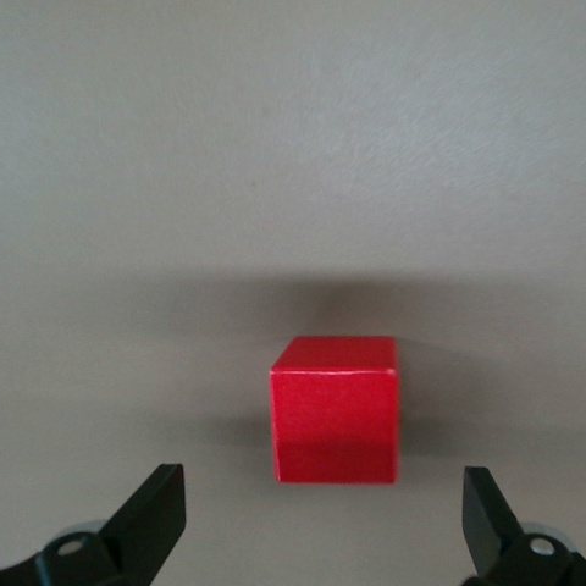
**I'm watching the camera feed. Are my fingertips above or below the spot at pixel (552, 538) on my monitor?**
The fingertips appear above the spot at pixel (552, 538) in the 2D image.

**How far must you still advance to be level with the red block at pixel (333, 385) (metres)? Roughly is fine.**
Looks like 0.02 m.

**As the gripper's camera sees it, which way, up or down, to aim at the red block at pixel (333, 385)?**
Up, toward the red block at pixel (333, 385).

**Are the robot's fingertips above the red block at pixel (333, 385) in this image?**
No.

